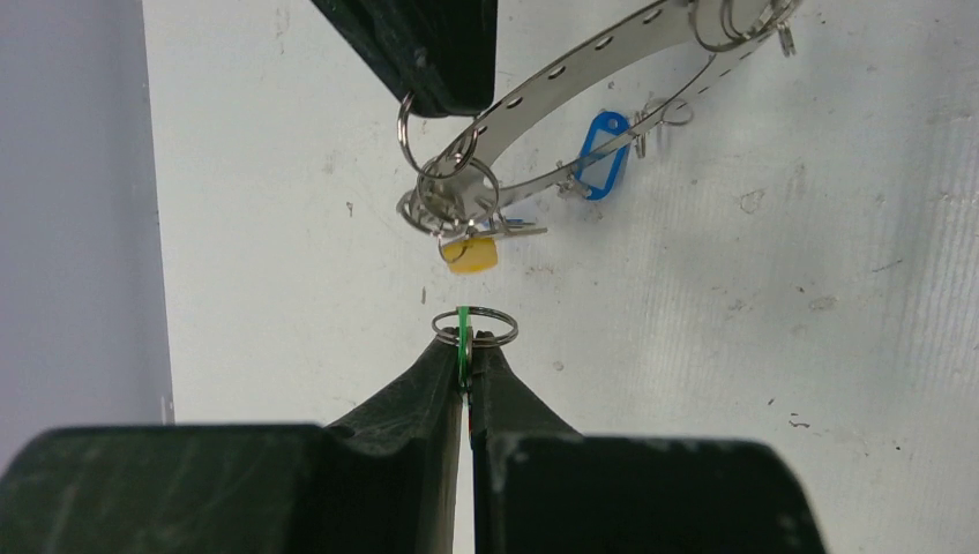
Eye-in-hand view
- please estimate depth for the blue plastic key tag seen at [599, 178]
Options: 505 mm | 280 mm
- 280 mm
